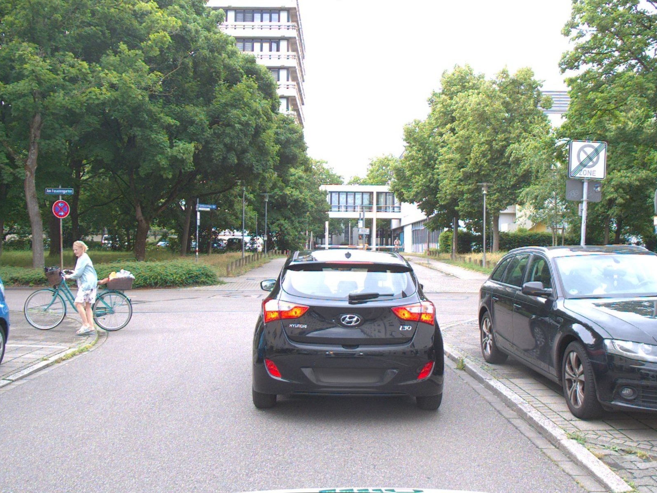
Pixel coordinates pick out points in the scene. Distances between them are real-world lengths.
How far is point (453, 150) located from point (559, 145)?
52.1 ft

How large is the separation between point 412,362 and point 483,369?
8.69 ft

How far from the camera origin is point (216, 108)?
28218mm

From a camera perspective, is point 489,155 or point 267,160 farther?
point 489,155

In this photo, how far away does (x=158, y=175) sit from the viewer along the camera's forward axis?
2745cm

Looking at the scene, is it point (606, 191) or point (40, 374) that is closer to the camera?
point (40, 374)

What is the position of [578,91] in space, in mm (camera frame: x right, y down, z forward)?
(9670, -5694, 25500)

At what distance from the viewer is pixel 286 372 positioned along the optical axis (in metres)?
5.63

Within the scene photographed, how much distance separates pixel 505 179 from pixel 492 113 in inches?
158

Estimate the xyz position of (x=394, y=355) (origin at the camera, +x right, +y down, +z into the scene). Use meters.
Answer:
(0.55, 0.88, 5.57)

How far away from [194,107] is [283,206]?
92.6 feet

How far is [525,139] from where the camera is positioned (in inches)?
1334

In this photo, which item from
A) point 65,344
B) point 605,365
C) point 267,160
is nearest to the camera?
point 605,365

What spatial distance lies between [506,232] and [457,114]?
42.6 ft

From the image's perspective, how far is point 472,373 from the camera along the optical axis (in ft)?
26.6

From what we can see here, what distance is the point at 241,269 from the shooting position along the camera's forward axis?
3198cm

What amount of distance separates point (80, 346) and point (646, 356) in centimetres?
816

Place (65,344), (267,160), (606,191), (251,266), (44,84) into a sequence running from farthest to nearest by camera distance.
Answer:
(606,191) → (251,266) → (267,160) → (44,84) → (65,344)

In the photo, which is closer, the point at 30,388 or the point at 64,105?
the point at 30,388

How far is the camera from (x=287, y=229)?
184 ft

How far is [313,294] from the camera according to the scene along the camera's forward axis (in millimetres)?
7011

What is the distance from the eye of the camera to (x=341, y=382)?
550 cm

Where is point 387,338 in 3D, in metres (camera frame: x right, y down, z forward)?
(0.50, 0.75, 5.65)
